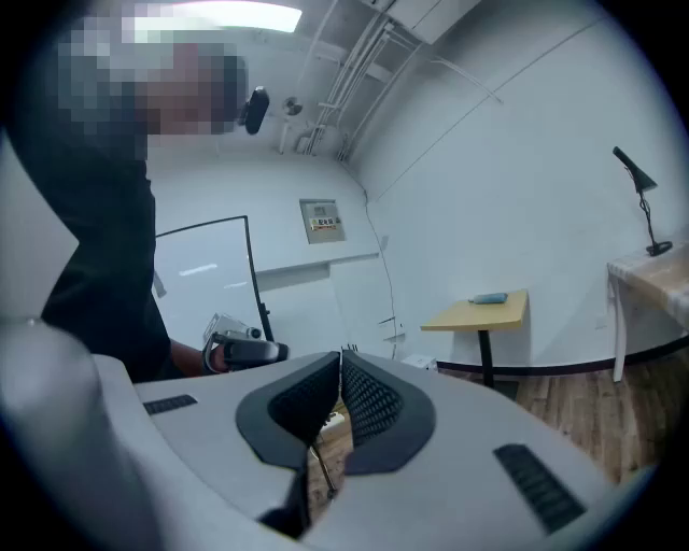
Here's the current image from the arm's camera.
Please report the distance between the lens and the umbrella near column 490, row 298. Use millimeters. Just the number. 854
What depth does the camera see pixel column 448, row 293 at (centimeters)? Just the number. 139.0
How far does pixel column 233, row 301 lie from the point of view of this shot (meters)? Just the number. 0.810
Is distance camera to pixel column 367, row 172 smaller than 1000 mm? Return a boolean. false
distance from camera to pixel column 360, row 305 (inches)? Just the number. 67.9
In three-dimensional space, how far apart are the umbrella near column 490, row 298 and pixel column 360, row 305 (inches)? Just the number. 46.9
